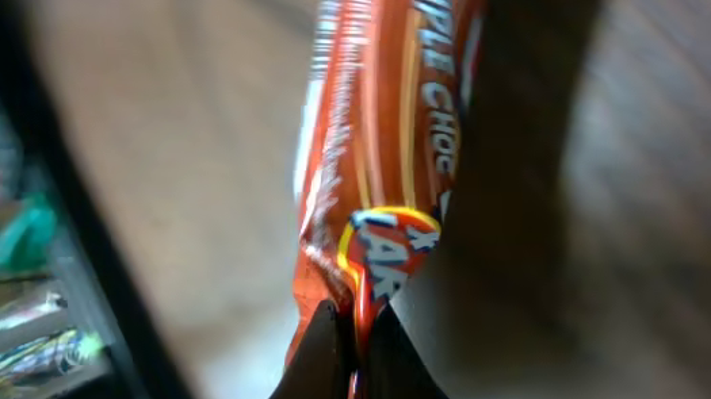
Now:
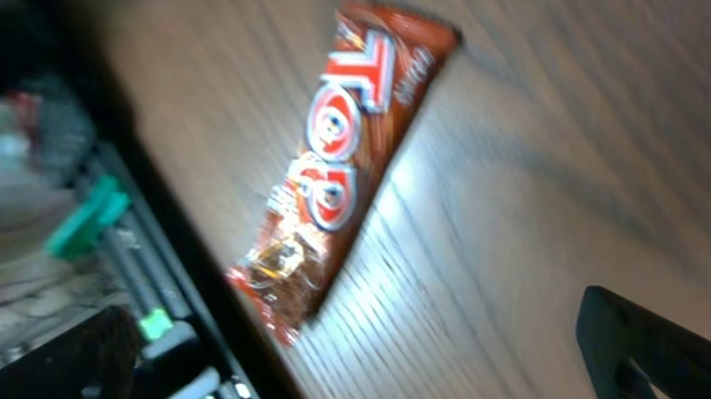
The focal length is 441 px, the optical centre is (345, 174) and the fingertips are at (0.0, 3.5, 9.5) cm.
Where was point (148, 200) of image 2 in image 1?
[70, 217]
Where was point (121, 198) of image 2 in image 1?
[49, 215]
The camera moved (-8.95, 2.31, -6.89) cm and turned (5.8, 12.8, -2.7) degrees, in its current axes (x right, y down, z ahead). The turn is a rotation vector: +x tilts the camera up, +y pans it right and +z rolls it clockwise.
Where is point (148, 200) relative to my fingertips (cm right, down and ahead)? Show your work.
Same point in image 1: (70, 217)
Lens distortion: small
With the camera's turn undone = (70, 217) rotated by (-5.8, -12.8, 2.7) degrees = (-102, 257)
Disparity in x = -102 - 148 = -250 px
Pixels from centre = -102 - 345 = -447 px
Depth = (focal length × move right - pixels from centre × move ahead) / disparity = (441 × (-8.95) - (-447) × (-6.89)) / (-250) = (-3946.95 - 3079.83) / (-250) = -7026.78 / (-250) = 28.1 cm
Right of the camera = (x - centre x) × depth / focal length = (148 - 345) × 28.1 / 441 = -12.6 cm
Down from the camera = (y - centre y) × depth / focal length = (200 - 174) × 28.1 / 441 = 1.7 cm
Offset = (right, down, depth) - fingertips = (-12.6, 1.7, 28.1) - (0.0, 3.5, 9.5) = (-12.6, -1.8, 18.6) cm
Is that point where the fingertips would close? no
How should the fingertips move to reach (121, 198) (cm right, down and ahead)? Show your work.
Same point in image 1: (49, 215)
Lens distortion: small
With the camera's turn undone = (49, 215) rotated by (-5.8, -12.8, 2.7) degrees = (-132, 254)
Disparity in x = -132 - 121 = -253 px
Pixels from centre = -132 - 345 = -477 px
Depth = (focal length × move right - pixels from centre × move ahead) / disparity = (441 × (-8.95) - (-477) × (-6.89)) / (-253) = (-3946.95 - 3286.53) / (-253) = -7233.48 / (-253) = 28.6 cm
Right of the camera ≈ -14.7 cm
Down from the camera ≈ 1.6 cm
Offset = (right, down, depth) - fingertips = (-14.7, 1.6, 28.6) - (0.0, 3.5, 9.5) = (-14.7, -1.9, 19.1) cm
Is that point where the fingertips would close? no
